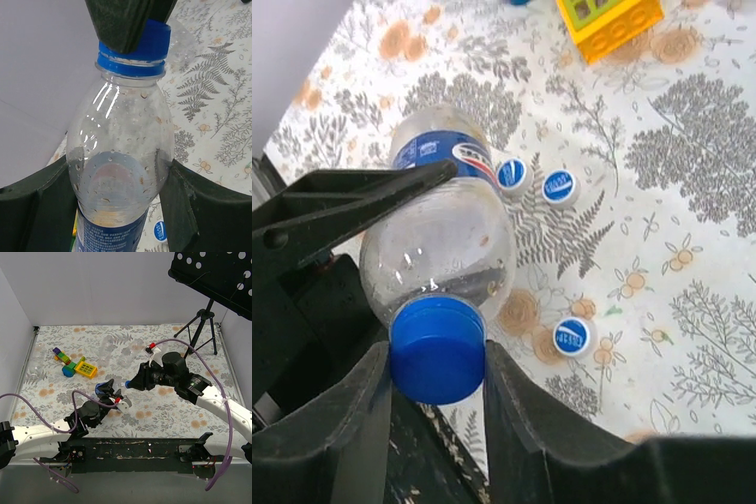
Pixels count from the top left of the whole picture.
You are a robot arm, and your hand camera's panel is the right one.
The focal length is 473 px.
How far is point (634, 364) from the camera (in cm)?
33.6
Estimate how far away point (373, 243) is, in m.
0.191
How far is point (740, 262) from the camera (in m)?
0.308
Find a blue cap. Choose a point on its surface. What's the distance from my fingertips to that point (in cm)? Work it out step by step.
Where the fingertips would meet: pixel (440, 353), depth ≈ 14.9 cm
Blue cap: pixel (435, 342), depth ≈ 13.6 cm
Ahead = object depth − fingertip depth = 13.6 − 14.9 = -1.3 cm
Right of the fingertips ≈ -0.1 cm
Down from the fingertips ≈ -0.5 cm
Distance = √(ahead² + right² + down²) = √((-1.3)² + (-0.1)² + (-0.5)²) = 1.4 cm
